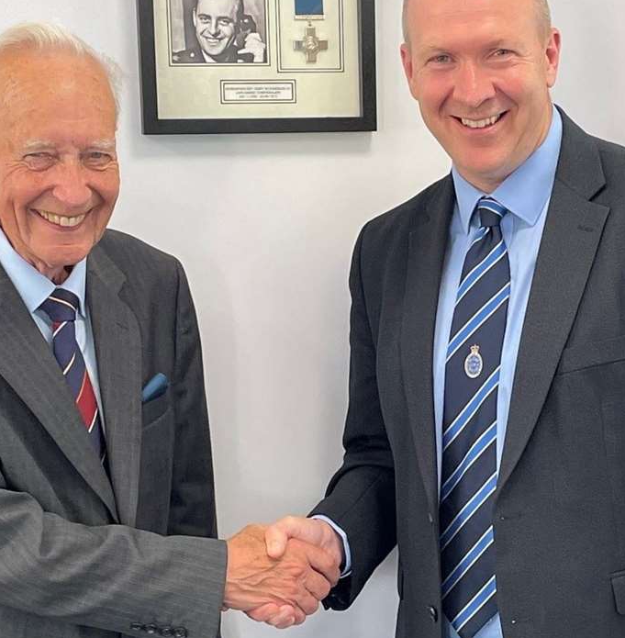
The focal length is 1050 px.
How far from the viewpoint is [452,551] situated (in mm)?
1562

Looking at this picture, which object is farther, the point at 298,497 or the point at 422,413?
the point at 298,497

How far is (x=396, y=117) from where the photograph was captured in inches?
76.5

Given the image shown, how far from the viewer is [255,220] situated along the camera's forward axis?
194cm

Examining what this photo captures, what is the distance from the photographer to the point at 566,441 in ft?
4.67

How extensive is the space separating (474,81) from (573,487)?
588 millimetres

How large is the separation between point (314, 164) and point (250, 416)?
0.48 m

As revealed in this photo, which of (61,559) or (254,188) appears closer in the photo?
(61,559)

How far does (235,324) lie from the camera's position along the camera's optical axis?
196cm

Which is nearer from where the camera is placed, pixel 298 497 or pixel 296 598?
pixel 296 598

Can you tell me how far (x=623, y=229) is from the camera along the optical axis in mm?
1441

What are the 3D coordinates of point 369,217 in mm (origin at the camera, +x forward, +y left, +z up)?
(1962, -106, 190)

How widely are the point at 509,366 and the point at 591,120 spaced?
70 centimetres

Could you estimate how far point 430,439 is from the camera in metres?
1.54

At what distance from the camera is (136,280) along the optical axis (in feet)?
5.63

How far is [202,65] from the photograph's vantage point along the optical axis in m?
1.88

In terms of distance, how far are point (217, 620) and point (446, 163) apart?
0.94 meters

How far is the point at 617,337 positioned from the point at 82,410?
0.78m

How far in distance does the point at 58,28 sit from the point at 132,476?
657 millimetres

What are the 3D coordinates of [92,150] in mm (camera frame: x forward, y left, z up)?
(1505, 310, 238)

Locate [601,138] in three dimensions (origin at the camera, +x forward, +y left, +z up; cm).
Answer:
(200, -55, 35)
